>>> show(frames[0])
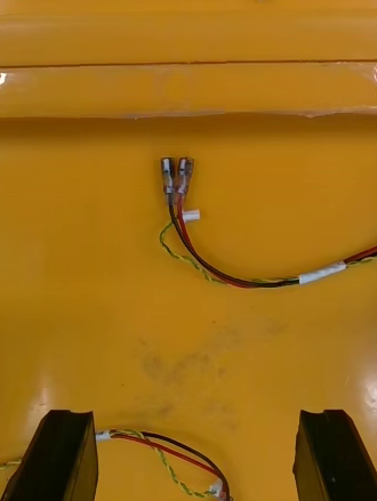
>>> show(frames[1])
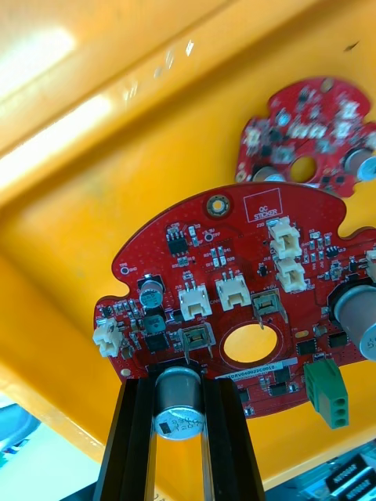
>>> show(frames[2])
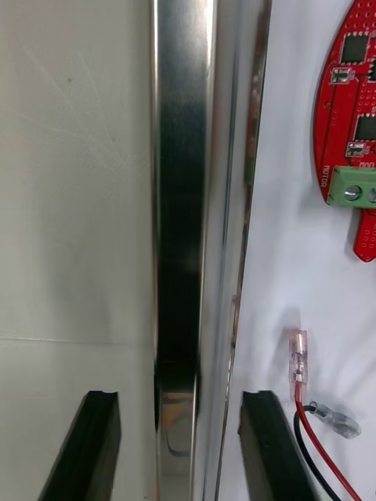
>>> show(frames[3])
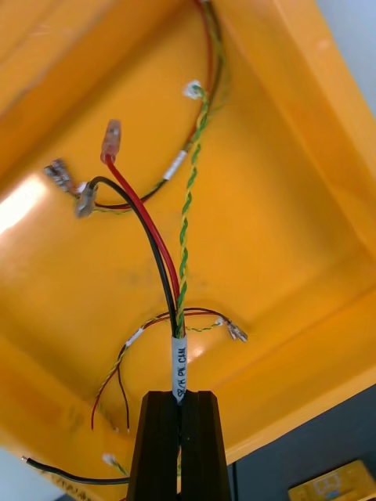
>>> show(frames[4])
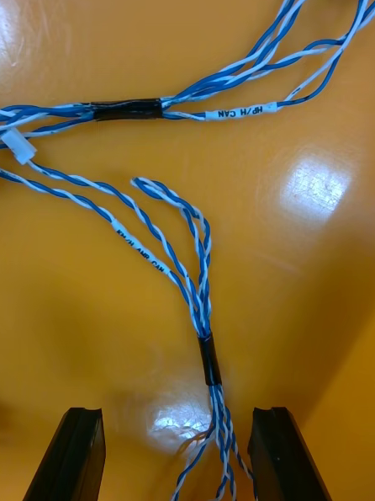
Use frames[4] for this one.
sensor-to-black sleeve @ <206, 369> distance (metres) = 0.114
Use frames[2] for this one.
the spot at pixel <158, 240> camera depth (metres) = 0.065
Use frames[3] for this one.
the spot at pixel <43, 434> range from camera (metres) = 0.257
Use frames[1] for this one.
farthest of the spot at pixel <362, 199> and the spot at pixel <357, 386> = spot at pixel <357, 386>
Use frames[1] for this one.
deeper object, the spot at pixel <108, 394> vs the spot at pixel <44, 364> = spot at pixel <108, 394>
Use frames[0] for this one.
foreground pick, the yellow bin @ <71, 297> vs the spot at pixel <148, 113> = spot at pixel <148, 113>
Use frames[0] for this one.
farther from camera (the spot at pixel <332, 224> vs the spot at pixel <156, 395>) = spot at pixel <156, 395>
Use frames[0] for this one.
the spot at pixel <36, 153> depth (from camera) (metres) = 0.207
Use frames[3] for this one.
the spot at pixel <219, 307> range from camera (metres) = 0.273
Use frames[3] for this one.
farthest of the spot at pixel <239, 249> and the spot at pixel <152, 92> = spot at pixel <239, 249>
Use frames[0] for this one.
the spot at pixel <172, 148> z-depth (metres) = 0.206
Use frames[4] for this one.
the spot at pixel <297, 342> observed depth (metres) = 0.119
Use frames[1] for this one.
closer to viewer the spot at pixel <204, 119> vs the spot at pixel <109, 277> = spot at pixel <204, 119>
